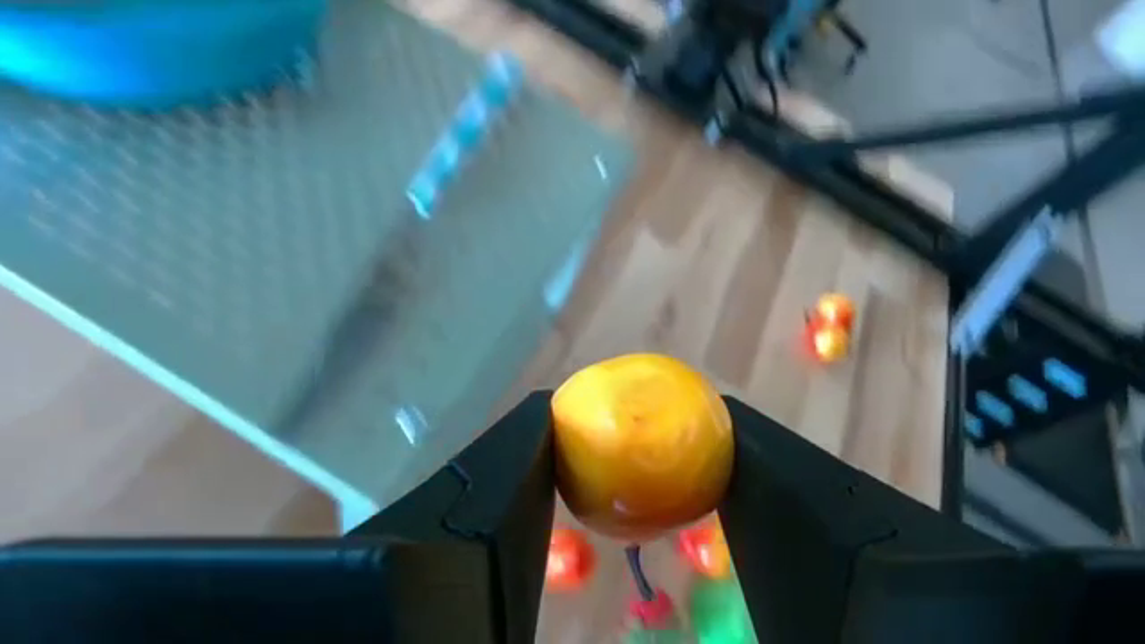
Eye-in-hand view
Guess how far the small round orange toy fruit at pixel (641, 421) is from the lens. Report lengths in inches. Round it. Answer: That's 3 inches.
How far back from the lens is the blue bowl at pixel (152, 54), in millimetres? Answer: Approximately 201 millimetres.
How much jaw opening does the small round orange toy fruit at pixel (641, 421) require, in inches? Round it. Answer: About 1 inch, judging by the image.
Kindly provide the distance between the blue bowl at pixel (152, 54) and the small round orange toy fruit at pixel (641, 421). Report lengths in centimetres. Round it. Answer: They're about 22 centimetres apart.
